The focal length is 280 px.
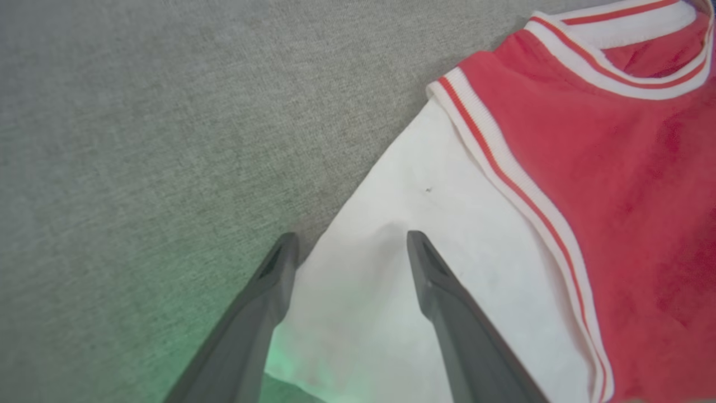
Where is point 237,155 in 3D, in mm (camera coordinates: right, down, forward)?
(-45, -14, 106)

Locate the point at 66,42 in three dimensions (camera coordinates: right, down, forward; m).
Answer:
(-0.113, -0.058, 0.101)

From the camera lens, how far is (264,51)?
117 mm

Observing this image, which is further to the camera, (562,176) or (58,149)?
(562,176)

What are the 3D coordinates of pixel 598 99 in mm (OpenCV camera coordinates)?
(135, -51, 147)

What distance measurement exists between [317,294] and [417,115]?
0.089 meters

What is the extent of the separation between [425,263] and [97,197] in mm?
115

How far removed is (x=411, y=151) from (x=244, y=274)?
0.084 metres

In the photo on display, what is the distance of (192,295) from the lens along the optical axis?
0.096 meters

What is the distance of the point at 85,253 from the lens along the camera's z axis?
0.091 m

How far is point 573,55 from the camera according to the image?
0.489 ft

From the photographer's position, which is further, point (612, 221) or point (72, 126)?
point (612, 221)

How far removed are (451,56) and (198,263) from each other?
0.478ft

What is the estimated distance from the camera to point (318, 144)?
11.4 centimetres

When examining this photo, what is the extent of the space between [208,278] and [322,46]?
106 mm

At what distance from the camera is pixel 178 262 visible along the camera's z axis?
0.096m

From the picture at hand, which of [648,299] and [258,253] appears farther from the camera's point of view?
[648,299]

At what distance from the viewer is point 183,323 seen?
9.4 cm

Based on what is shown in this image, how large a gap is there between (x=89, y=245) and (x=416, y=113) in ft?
0.446

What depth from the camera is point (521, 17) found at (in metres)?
0.156

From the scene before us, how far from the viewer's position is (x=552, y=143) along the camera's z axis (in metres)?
0.139
